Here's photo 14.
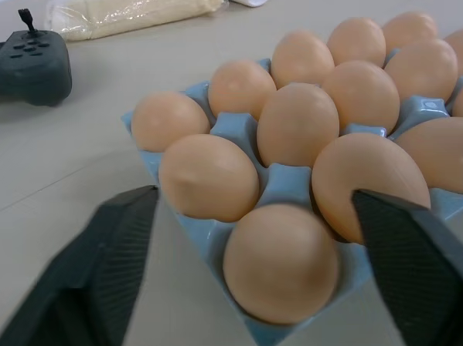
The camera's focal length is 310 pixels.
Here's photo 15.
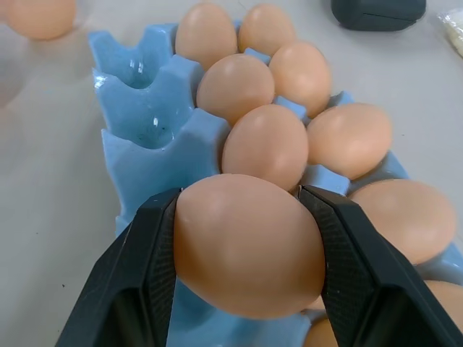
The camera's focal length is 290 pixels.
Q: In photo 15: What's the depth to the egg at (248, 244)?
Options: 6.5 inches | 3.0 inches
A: 3.0 inches
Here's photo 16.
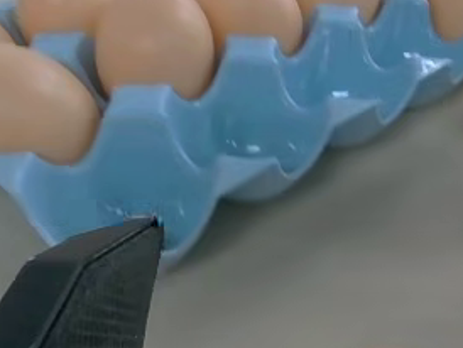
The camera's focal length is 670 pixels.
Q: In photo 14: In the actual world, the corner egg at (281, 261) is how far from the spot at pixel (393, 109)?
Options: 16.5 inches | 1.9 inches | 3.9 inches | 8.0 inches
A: 3.9 inches
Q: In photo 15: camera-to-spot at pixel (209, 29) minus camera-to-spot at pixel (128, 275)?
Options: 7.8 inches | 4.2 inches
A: 4.2 inches
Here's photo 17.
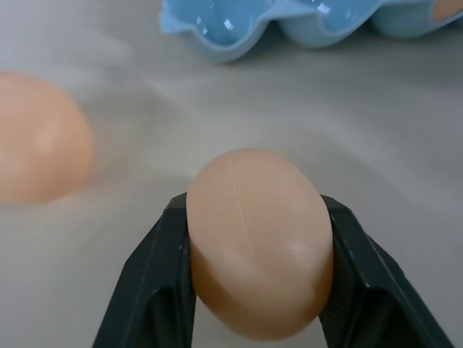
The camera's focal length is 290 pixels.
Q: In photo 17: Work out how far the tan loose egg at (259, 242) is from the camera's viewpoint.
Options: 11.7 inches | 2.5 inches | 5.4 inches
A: 2.5 inches
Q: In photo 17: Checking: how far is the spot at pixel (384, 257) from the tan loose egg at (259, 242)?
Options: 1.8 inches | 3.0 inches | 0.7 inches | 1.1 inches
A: 1.1 inches
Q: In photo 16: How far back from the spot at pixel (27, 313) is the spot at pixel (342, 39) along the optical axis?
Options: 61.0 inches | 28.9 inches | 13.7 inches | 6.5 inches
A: 6.5 inches
